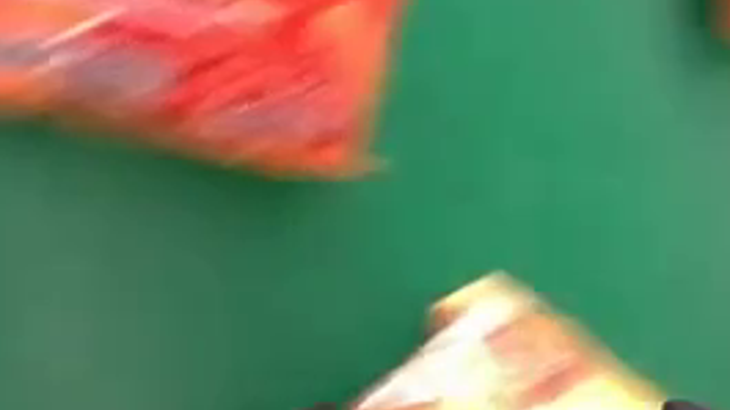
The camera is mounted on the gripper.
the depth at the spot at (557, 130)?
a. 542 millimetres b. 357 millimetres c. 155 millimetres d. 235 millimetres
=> b.
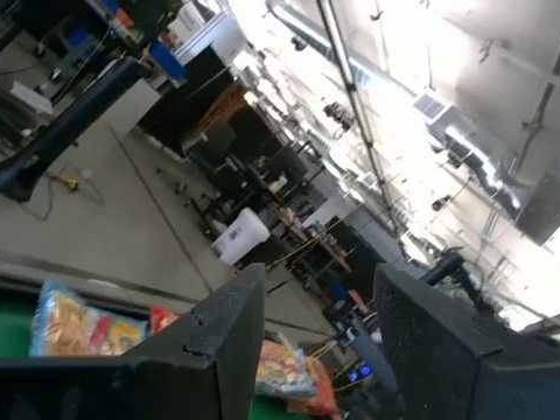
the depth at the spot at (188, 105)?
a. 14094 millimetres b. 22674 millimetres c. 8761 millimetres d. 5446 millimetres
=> d.
